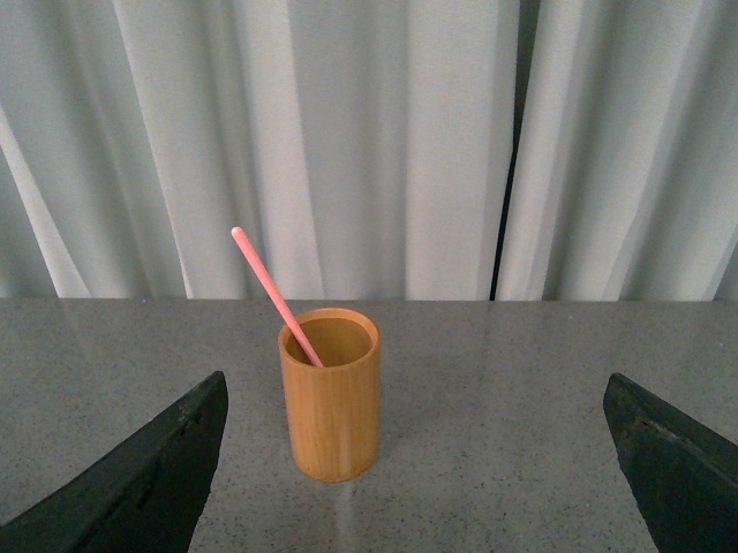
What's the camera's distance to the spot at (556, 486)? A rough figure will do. Looks like 39 centimeters.
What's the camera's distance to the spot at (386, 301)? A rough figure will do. Looks like 65 centimeters.
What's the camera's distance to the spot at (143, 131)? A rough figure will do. Looks like 56 centimeters.
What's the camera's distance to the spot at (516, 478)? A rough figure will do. Looks like 39 centimeters.
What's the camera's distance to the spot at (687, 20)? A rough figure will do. Looks like 45 centimeters.
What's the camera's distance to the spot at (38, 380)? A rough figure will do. Looks like 51 centimeters.
